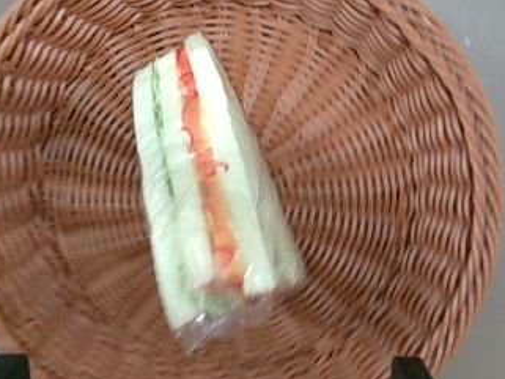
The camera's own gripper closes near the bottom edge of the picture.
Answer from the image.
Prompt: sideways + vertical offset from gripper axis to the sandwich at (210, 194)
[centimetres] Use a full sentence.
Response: The in-plane displacement from the gripper axis to the sandwich at (210, 194) amounts to 0.9 cm left and 2.5 cm up.

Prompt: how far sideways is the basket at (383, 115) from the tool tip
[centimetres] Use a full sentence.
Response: Measured sideways from the fingers, the position of the basket at (383, 115) is 8.3 cm right.

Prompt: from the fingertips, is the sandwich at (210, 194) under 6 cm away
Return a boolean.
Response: False

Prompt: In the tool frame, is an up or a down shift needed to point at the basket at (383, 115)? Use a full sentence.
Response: In the end effector's frame, the vertical direction toward the basket at (383, 115) is up.

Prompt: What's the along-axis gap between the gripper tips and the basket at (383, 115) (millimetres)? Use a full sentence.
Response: Only counting the approach direction, the basket at (383, 115) is forward of the fingertip plane by 193 mm.

